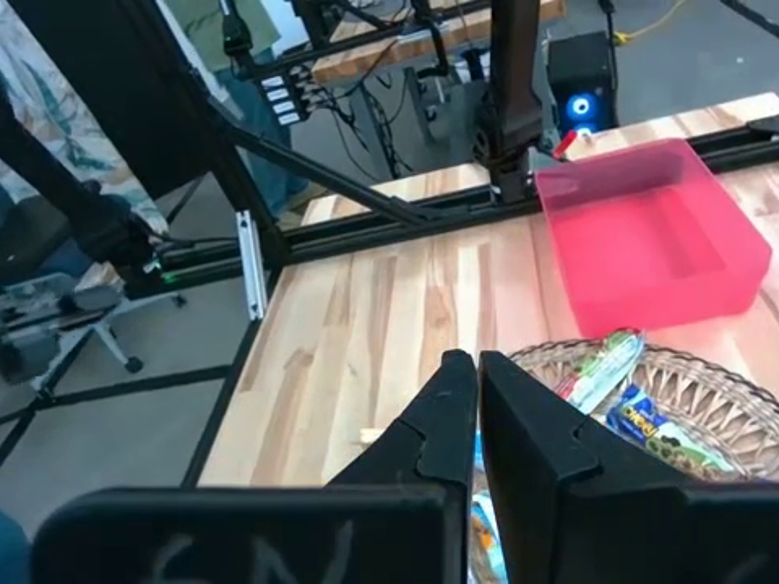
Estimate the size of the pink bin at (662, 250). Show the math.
Physical size ≈ 20.2 cm
Opposite edges: (558, 261), (746, 215)
Size in the image = √((746 - 558)² + (261 - 215)²) = 194 px
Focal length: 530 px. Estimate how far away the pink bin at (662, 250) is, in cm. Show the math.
Depth = focal length × physical size / size in the image = 530 × 20.2 / 194 = 55.2 cm
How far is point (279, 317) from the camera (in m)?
0.71
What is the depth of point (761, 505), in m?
0.04
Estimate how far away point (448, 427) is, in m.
0.07
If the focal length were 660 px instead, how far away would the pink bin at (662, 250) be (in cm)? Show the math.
Depth = focal length × physical size / size in the image = 660 × 20.2 / 194 = 68.7 cm
